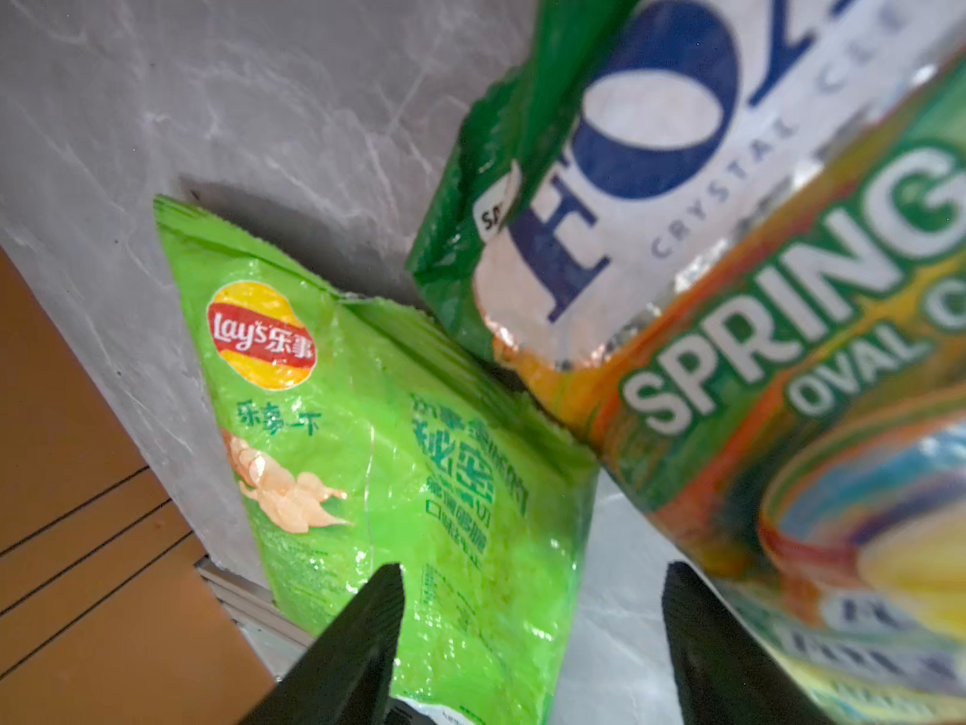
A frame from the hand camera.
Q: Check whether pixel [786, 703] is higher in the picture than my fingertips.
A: no
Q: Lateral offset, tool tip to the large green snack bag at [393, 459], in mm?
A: left by 49 mm
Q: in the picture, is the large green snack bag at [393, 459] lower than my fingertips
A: no
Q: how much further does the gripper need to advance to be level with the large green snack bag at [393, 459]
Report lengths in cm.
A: 5.4 cm
